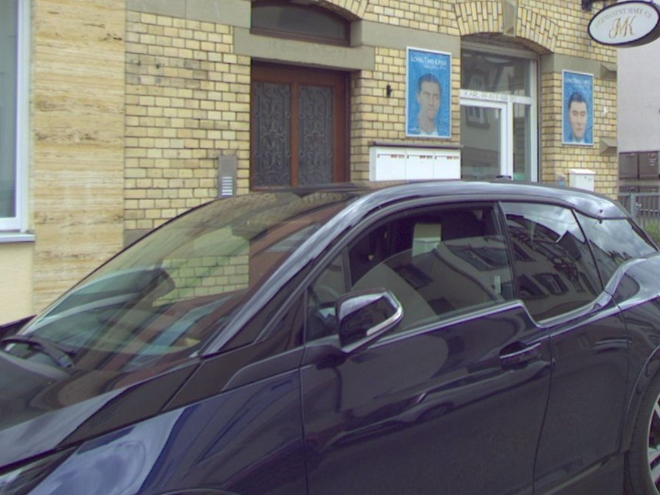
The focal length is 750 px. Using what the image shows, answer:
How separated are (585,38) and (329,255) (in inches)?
247

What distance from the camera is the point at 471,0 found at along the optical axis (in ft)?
25.6

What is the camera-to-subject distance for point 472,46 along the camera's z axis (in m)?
8.12

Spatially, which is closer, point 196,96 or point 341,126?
point 196,96

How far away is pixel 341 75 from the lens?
723 cm

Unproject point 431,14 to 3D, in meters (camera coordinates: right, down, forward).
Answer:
(1.03, -2.29, 7.50)

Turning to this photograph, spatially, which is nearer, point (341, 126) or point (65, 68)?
point (65, 68)

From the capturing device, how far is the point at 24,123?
5.64m

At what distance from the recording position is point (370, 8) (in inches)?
279

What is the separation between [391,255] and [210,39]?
9.16ft

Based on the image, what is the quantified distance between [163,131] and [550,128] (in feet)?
15.8

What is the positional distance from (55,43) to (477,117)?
6.60 metres

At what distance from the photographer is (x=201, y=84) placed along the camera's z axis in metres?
6.19

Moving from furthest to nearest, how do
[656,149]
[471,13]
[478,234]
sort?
[656,149] → [471,13] → [478,234]

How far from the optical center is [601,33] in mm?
8704

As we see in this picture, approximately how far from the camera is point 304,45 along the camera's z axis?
22.0 feet

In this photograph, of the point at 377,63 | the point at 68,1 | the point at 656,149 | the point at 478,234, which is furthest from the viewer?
the point at 656,149

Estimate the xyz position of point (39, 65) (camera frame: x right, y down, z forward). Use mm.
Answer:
(-2099, -1272, 5518)

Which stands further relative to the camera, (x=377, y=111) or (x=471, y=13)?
(x=471, y=13)

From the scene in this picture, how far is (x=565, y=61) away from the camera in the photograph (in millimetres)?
8721

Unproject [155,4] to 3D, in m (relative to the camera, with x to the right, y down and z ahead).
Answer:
(-1.38, -1.86, 5.93)

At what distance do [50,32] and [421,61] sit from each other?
3572 mm

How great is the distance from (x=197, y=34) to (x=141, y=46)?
0.48 m
